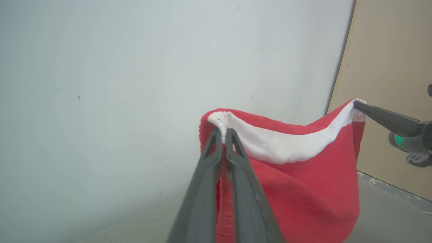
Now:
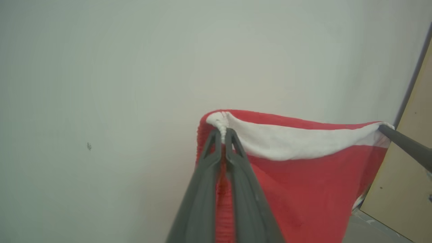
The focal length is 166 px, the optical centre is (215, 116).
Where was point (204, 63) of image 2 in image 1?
[132, 40]
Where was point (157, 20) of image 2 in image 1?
[98, 22]
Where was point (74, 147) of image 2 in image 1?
[72, 95]
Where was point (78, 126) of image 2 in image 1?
[72, 83]
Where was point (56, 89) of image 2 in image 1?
[57, 66]
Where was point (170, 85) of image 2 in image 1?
[115, 56]
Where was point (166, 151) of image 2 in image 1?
[123, 93]
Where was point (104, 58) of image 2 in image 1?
[75, 47]
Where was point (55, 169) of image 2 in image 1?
[66, 107]
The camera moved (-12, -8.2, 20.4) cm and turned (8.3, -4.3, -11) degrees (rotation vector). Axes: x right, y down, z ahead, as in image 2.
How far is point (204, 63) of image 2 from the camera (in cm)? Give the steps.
In image 1: (132, 40)
Lens distortion: small
With the camera's turn undone = (132, 40) rotated by (-8.3, 4.3, 11) degrees = (163, 57)
Shift in x = 163 - 204 = -41 px
Pixels from centre = 163 - 215 = -52 px
Depth = (focal length * move right - pixels from centre * move ahead) / shift = (166 * (-12) - (-52) * 20.4) / (-41) = (-1992 - (-1060.8)) / (-41) = -931.2 / (-41) = 22.7 cm
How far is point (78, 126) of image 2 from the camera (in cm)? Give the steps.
In image 1: (72, 83)
Lens distortion: too large to triangulate
Depth ≈ 16.8 cm
